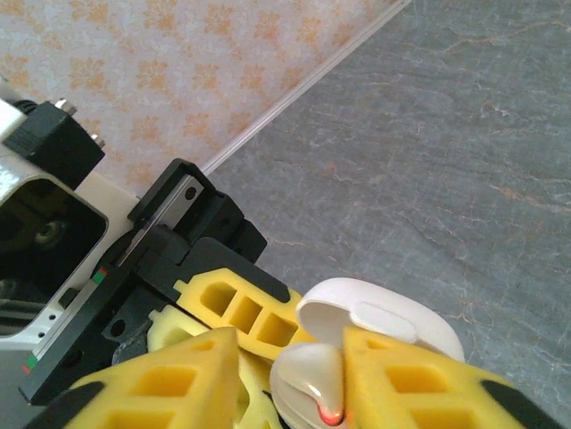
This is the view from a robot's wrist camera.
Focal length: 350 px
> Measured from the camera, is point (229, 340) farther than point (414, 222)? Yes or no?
No.
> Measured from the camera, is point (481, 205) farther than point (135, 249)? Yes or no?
Yes.
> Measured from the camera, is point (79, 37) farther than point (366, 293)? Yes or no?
Yes.
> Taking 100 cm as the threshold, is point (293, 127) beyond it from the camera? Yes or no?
No.
